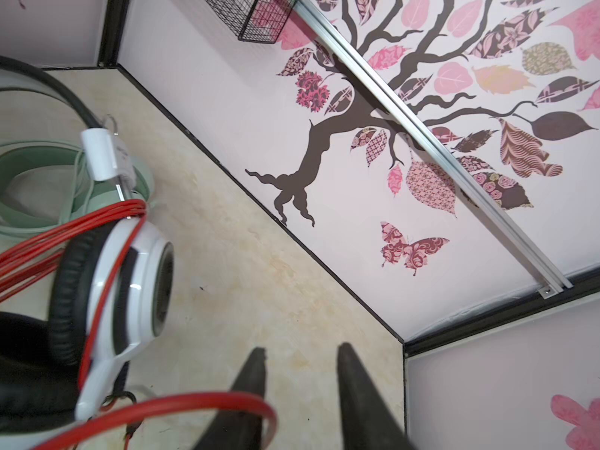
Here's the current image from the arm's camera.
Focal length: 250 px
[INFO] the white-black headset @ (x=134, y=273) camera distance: 16 centimeters
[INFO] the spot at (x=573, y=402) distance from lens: 49 centimeters
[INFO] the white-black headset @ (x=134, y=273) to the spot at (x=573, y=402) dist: 75 centimeters
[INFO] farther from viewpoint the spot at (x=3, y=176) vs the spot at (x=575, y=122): the spot at (x=575, y=122)
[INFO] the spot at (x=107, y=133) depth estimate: 17 centimeters
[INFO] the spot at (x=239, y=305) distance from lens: 52 centimeters
